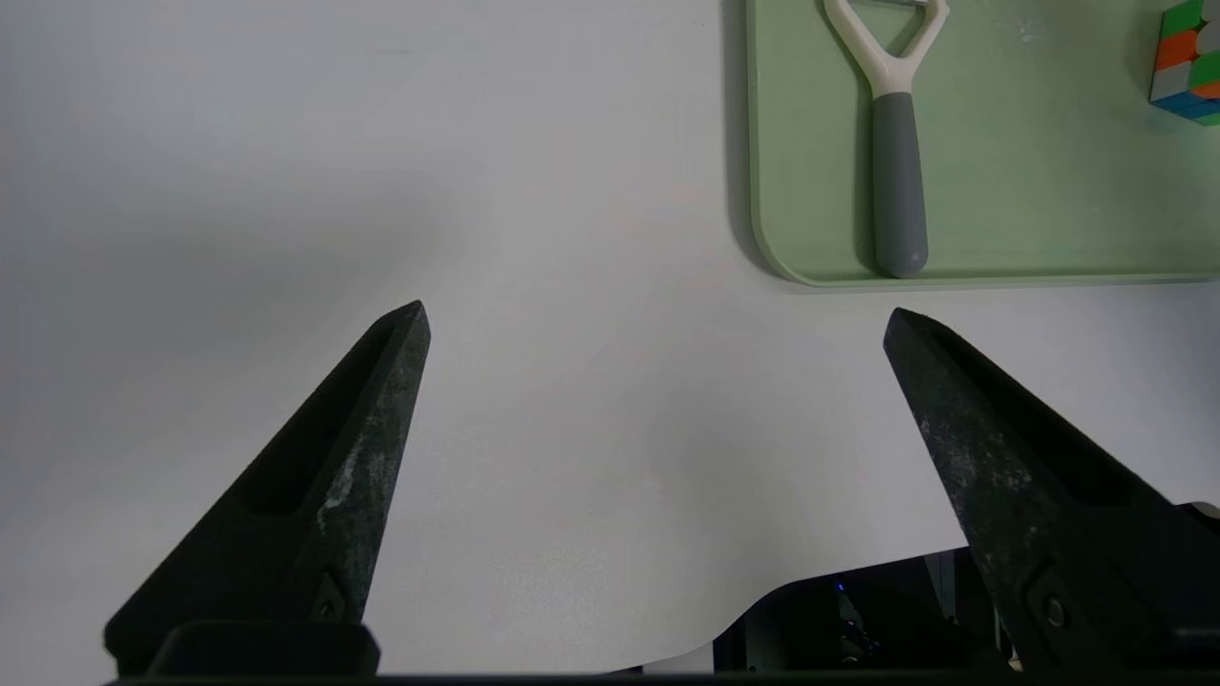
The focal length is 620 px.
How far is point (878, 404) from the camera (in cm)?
30.6
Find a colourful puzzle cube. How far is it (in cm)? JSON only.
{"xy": [1188, 53], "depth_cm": 34.3}
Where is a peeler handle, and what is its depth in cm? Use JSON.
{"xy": [900, 222], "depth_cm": 28.1}
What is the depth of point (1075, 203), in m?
0.340
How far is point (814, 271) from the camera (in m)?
0.288
